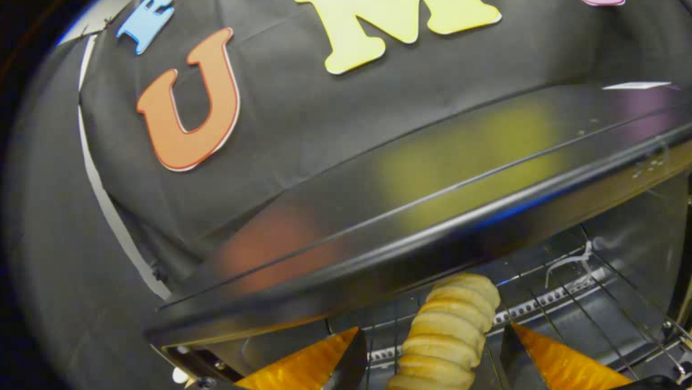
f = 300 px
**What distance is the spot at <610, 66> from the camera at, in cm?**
Around 36cm.

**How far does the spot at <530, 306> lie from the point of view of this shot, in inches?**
Around 7in.

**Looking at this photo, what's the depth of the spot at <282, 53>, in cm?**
Around 51cm.

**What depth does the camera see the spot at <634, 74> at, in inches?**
Around 13in.

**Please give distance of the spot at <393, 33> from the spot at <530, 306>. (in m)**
Around 0.52m.

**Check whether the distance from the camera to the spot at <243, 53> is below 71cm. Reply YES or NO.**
YES.

